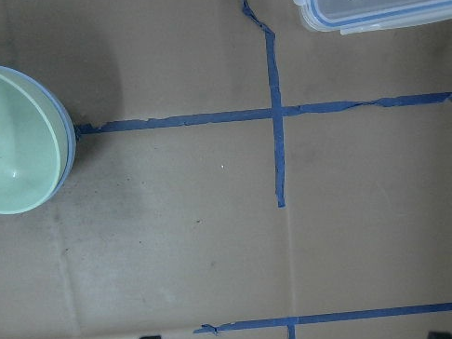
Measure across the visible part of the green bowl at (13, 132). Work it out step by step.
Actual size ~ 12.6 cm
Edges: (14, 74), (14, 212)
Apparent size = 212 - 74 = 138 px
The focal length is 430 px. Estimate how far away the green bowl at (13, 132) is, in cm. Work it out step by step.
Distance from the camera = focal length * actual size / apparent size = 430 * 12.6 / 138 = 39.3 cm
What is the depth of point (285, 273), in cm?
48.1
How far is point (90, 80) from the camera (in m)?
0.43
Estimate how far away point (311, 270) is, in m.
0.48
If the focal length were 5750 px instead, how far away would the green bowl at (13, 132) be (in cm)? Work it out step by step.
Distance from the camera = focal length * actual size / apparent size = 5750 * 12.6 / 138 = 525.0 cm
